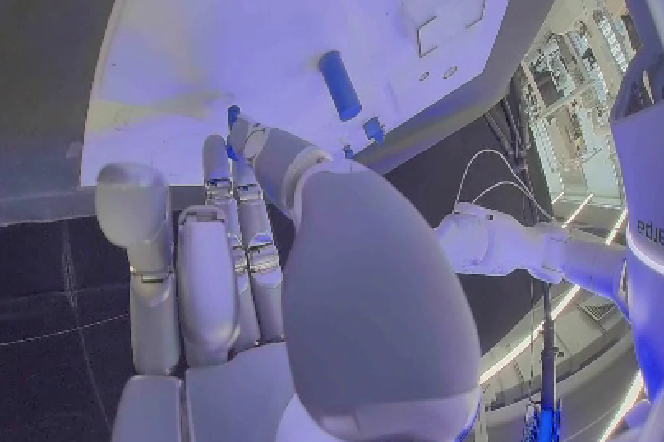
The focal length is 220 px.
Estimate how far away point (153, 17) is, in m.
0.078
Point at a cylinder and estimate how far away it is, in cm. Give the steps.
Pixel: (339, 82)
Edges: (326, 52), (352, 116)
Size in pixels = √((352 - 326)² + (116 - 52)²) = 69 px
Real size ≈ 4.3 cm
Depth = focal length × real size / size in pixels = 220 × 4.3 / 69 = 13.7 cm
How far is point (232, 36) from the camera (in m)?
0.111
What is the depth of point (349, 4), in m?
0.116
